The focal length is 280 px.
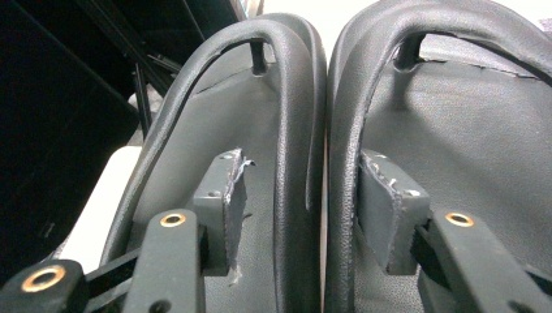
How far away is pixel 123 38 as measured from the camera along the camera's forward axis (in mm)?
1253

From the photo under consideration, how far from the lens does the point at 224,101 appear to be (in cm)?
19.7

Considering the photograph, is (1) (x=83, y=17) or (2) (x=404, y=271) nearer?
(2) (x=404, y=271)

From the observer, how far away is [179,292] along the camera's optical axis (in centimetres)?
5.1

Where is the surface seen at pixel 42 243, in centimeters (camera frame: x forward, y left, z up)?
(106.9, 88.7, -33.1)

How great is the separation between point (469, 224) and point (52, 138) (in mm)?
1369

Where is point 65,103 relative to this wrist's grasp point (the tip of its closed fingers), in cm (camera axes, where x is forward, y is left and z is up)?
(100.9, 84.7, 21.6)

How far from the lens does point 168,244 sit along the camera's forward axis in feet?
0.204

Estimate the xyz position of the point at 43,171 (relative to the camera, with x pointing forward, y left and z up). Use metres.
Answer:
(1.066, 0.881, -0.058)

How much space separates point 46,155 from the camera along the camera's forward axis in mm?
1070

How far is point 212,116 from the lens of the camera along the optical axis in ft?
0.634

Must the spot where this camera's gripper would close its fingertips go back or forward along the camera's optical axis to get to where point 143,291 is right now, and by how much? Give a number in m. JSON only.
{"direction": "back", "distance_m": 0.061}

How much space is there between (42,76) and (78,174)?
396mm

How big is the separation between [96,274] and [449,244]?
0.079 metres

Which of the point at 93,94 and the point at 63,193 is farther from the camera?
the point at 93,94

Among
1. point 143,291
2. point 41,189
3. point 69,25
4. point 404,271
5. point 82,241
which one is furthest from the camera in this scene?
point 69,25

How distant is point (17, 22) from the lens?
0.970 metres

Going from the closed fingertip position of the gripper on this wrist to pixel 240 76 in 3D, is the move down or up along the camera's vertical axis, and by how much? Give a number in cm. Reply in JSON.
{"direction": "up", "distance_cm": 6.4}

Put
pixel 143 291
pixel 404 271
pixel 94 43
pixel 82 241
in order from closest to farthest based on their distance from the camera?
pixel 143 291 → pixel 404 271 → pixel 82 241 → pixel 94 43

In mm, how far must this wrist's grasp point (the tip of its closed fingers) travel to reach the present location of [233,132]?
82

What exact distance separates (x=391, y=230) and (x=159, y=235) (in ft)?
0.189

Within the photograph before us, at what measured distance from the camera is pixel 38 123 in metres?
1.039

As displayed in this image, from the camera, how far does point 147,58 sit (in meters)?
1.364

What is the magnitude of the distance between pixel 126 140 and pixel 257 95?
135.9 centimetres

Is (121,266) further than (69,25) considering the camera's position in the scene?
No

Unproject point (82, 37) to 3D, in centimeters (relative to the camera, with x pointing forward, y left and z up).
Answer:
(120.1, 82.4, 50.8)

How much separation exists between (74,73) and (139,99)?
0.960ft
